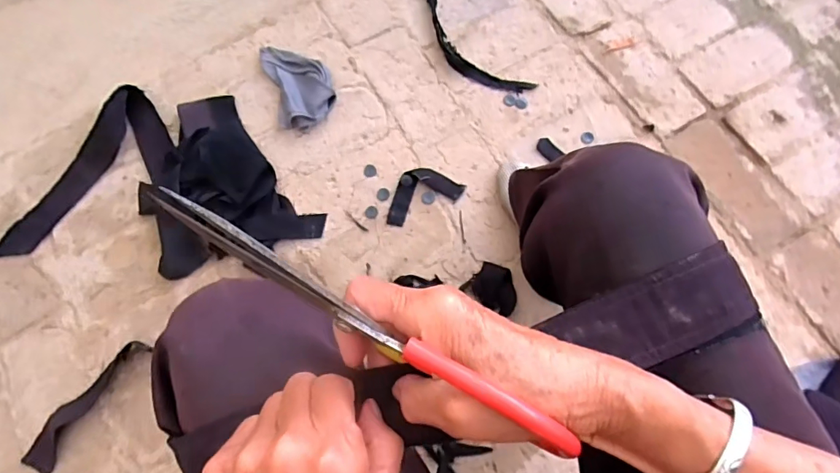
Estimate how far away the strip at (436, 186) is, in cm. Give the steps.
Edge pixels: (386, 222), (465, 186)
Real span ≈ 14.4 cm
Apparent span = √((465 - 386)² + (222 - 186)²) = 87 px
Focal length ≈ 480 px
Distance = focal length × real span / apparent span = 480 × 14.4 / 87 = 79.4 cm
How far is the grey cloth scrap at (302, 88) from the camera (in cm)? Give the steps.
Edge pixels: (275, 47), (302, 130)
Real span ≈ 15.8 cm
Apparent span = √((302 - 275)² + (130 - 47)²) = 87 px
Distance = focal length × real span / apparent span = 480 × 15.8 / 87 = 87.2 cm
